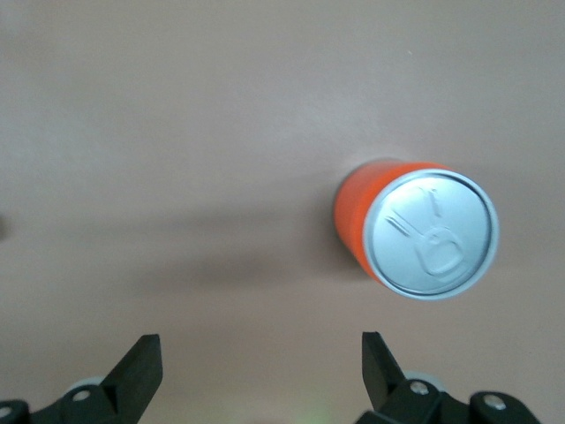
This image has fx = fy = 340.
For the fingertips to be even with the orange can, the arm must advance 259 millimeters.
Measured left/right from the fingertips, the orange can sits 177 millimeters right.
From the wrist cam's viewpoint, getting the tool on the orange can means going up.
